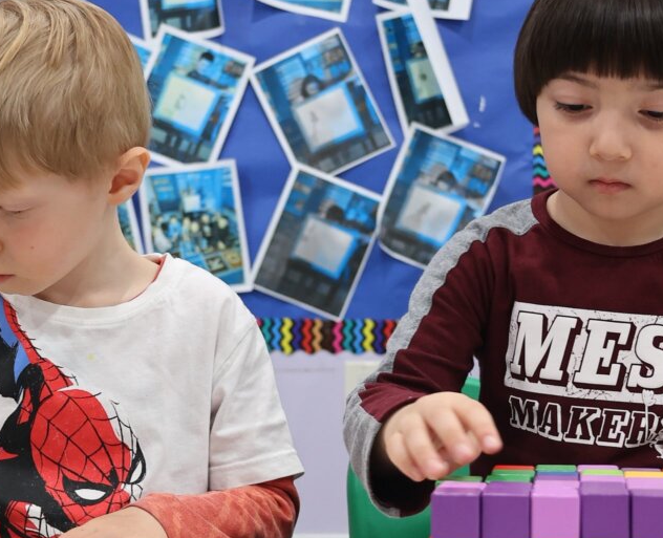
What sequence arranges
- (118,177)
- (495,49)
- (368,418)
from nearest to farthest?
(368,418) → (118,177) → (495,49)

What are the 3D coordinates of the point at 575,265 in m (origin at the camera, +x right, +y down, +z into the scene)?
(0.22, 0.00, 1.04)

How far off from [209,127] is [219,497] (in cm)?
178

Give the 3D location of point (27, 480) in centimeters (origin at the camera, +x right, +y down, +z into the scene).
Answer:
(-26, 18, 101)

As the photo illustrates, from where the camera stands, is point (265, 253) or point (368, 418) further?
point (265, 253)

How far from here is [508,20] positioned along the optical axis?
2.58 m

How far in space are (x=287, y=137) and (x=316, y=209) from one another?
17cm

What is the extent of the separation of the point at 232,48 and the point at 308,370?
75 cm

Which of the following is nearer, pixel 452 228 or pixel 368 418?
pixel 368 418

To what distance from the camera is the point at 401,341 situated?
101 cm

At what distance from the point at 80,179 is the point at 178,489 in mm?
289

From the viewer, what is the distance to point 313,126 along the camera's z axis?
262 cm

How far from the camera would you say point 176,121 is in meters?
2.64

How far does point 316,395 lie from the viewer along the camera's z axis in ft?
8.61

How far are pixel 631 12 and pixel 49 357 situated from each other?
0.58 metres

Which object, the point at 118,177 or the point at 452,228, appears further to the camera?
the point at 452,228

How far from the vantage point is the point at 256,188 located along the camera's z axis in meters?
2.63

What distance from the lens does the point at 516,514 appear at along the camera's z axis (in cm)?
62

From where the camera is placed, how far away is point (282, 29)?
262cm

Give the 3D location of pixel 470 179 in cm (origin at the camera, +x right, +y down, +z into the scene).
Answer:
(31, -20, 259)

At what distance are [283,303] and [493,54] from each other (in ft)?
2.40

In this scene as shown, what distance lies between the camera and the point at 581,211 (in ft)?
3.48

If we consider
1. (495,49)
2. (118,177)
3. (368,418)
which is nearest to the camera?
(368,418)
